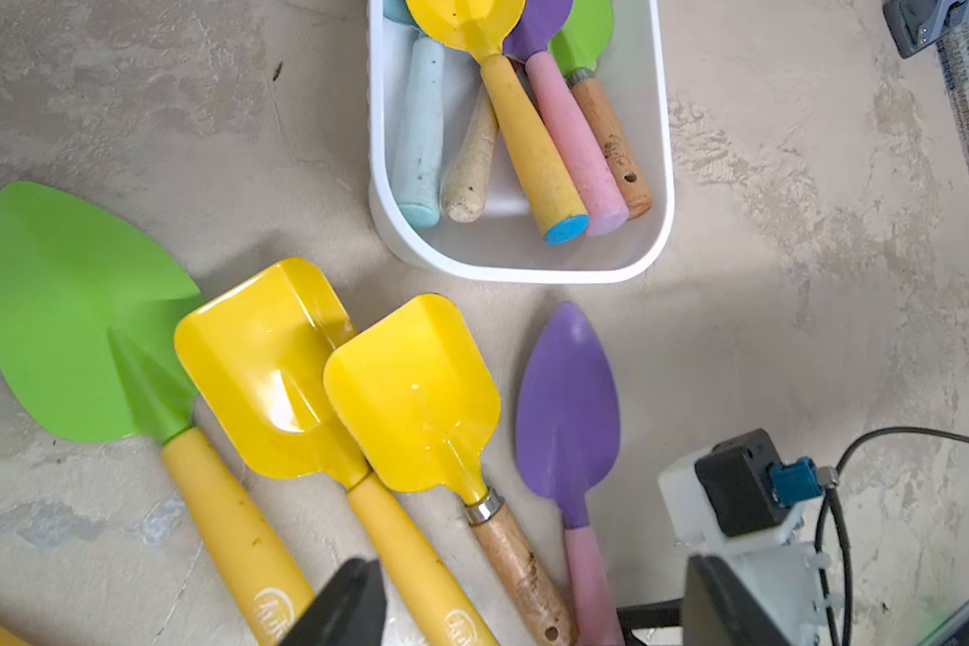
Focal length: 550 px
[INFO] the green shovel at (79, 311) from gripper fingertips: 22 centimeters
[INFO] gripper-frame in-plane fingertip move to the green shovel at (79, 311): left: 18 centimeters, then down: 2 centimeters
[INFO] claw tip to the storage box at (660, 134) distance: 25 centimeters
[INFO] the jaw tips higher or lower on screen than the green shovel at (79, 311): lower
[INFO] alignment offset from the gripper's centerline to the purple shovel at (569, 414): right: 2 centimeters, then down: 13 centimeters
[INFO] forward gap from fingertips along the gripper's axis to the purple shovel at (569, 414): 19 centimeters
